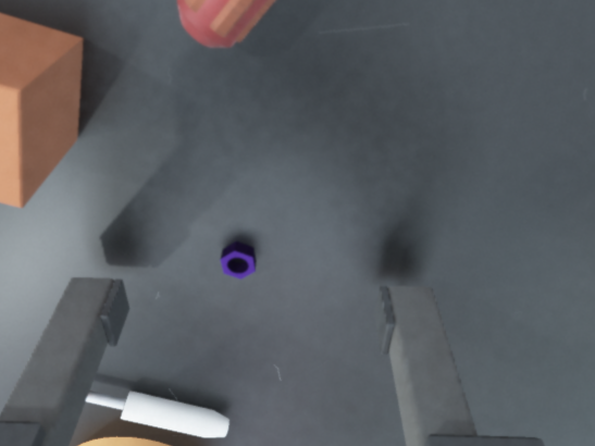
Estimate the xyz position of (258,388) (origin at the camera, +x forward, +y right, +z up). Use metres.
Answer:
(0.191, -0.015, -0.064)

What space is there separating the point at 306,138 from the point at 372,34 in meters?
0.030

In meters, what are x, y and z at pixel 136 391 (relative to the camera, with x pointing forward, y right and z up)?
(0.193, -0.063, -0.066)

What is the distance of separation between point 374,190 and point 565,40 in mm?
55

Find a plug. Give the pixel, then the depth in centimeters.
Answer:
(165, 413), 18.8 centimeters

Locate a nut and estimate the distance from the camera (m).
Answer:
(235, 265), 0.151 m

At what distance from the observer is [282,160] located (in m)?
0.131

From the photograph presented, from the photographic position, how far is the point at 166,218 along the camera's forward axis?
143mm

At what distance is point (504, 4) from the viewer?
0.354 ft

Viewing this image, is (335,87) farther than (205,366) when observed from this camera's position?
No

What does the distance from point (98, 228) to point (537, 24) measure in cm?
12.5

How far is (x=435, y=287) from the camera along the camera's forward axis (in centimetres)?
15.7

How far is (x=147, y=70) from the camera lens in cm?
11.7

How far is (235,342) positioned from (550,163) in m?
0.113

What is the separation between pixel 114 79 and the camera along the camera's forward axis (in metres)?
0.118

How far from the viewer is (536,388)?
187 mm

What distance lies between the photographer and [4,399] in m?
0.198
